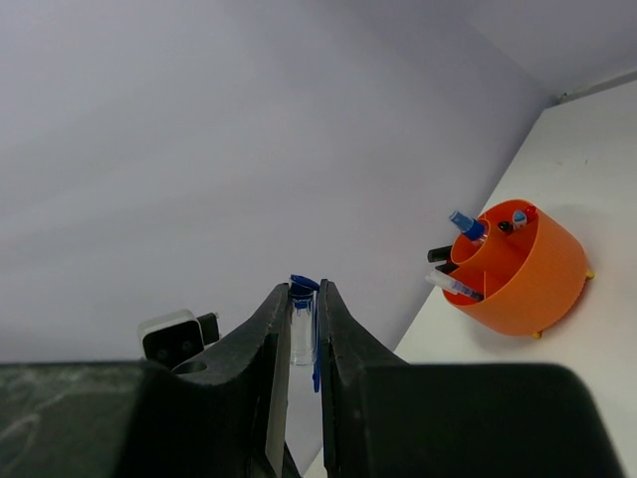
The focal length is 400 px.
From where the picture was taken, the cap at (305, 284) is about 15.2 cm away.
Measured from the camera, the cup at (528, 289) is 39.5 cm away.
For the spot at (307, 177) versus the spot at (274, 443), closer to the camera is the spot at (274, 443).
